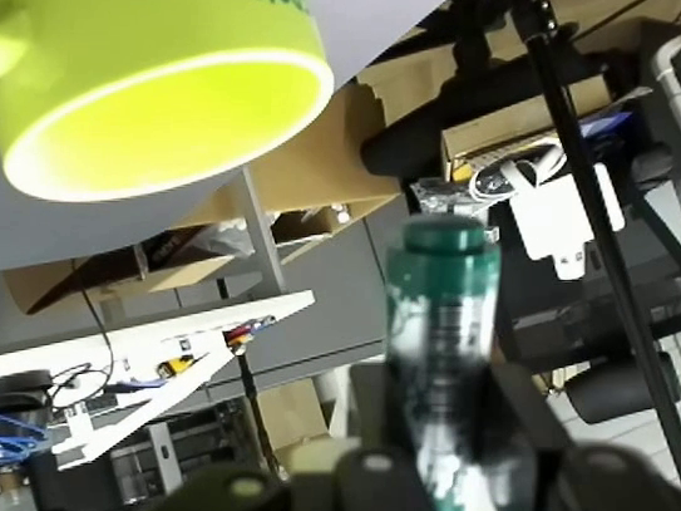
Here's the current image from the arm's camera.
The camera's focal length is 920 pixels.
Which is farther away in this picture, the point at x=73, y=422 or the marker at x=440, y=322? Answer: The point at x=73, y=422
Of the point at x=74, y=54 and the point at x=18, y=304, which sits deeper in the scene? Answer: The point at x=18, y=304
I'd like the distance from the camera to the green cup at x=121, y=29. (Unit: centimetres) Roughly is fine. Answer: Approximately 19 centimeters
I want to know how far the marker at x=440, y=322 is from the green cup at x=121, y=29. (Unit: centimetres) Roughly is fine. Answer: Approximately 9 centimeters
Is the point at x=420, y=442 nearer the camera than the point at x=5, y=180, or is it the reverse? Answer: The point at x=420, y=442
